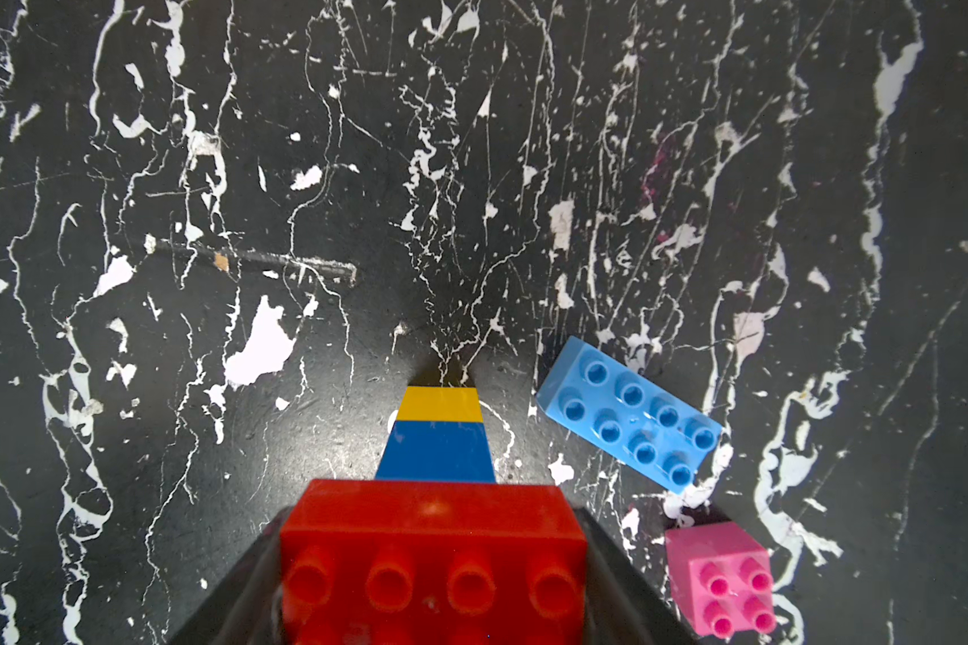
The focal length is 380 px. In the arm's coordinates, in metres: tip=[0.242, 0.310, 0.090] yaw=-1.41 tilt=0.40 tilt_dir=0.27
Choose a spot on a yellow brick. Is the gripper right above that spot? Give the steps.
Yellow brick: pixel (440, 404)
Going straight down, the gripper lands at: (441, 525)
Gap right in the image ≈ -0.003 m
Gap up in the image ≈ 0.011 m
Image right, in the arm's axes = (cos(yaw), sin(yaw)) = (cos(-1.41), sin(-1.41)) = (0.160, -0.987)
Image up, in the arm's axes = (-sin(yaw), cos(yaw)) = (0.987, 0.160)
Move = gap right · image right + gap up · image up = -0.003 · (0.160, -0.987) + 0.011 · (0.987, 0.160) = (0.010, 0.005) m
Target = tip + move = (0.242, 0.310) + (0.010, 0.005) = (0.252, 0.315) m
Length of the move = √(0.010² + 0.005²) = 0.011 m
Lined up (within 0.02 m)? 0.011 < 0.02, so yes
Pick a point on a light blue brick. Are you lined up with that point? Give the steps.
Light blue brick: pixel (631, 416)
Going straight down, the gripper lands at: (441, 525)
Gap right in the image ≈ 0.074 m
Gap up in the image ≈ 0.007 m
Image right, in the arm's axes = (cos(yaw), sin(yaw)) = (cos(-1.41), sin(-1.41)) = (0.160, -0.987)
Image up, in the arm's axes = (-sin(yaw), cos(yaw)) = (0.987, 0.160)
Move = gap right · image right + gap up · image up = 0.074 · (0.160, -0.987) + 0.007 · (0.987, 0.160) = (0.019, -0.072) m
Target = tip + move = (0.242, 0.310) + (0.019, -0.072) = (0.261, 0.238) m
Length of the move = √(0.019² + (-0.072)²) = 0.074 m
Lined up (within 0.02 m)? 0.074 ≥ 0.02, so no
